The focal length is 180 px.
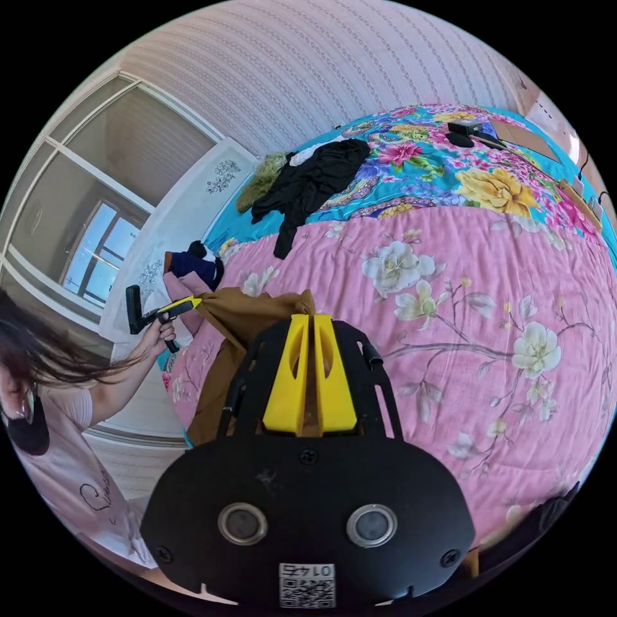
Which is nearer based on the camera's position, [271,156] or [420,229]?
[420,229]

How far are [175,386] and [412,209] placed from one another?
39.30 inches

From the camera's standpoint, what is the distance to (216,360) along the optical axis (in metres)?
0.463

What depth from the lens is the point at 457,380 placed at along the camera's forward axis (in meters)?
0.175

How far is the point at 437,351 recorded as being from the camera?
0.201 m

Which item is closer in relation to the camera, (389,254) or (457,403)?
(457,403)

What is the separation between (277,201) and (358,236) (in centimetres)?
45.3

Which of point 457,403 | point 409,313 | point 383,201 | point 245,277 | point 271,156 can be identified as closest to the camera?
point 457,403

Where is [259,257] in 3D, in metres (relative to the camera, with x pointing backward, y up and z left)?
(-0.553, 0.189, 0.164)

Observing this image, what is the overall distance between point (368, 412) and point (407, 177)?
54.0cm

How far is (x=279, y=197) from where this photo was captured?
625mm

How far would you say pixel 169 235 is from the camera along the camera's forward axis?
0.917 meters

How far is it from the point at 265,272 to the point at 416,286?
0.390 metres

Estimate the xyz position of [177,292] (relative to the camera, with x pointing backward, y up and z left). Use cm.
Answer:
(-50.9, 8.0, 44.7)

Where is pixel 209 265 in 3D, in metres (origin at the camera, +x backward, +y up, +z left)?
(-0.623, 0.197, 0.391)

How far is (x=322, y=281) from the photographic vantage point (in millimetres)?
357

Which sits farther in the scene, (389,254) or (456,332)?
(389,254)

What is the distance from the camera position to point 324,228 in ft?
1.397

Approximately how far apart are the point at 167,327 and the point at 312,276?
335mm

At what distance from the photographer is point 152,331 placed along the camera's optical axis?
11.72 inches

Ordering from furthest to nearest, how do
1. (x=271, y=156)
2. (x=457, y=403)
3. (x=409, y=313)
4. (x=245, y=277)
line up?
1. (x=271, y=156)
2. (x=245, y=277)
3. (x=409, y=313)
4. (x=457, y=403)

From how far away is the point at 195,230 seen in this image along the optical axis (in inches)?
40.90

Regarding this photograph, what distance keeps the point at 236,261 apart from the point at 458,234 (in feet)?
2.234
